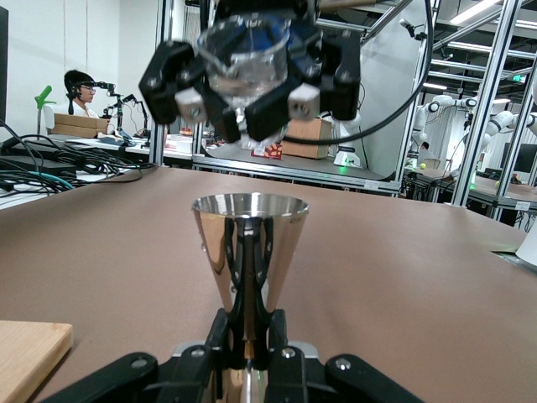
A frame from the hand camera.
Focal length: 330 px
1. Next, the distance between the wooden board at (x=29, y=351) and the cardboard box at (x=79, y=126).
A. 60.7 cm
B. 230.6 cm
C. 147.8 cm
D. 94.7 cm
B
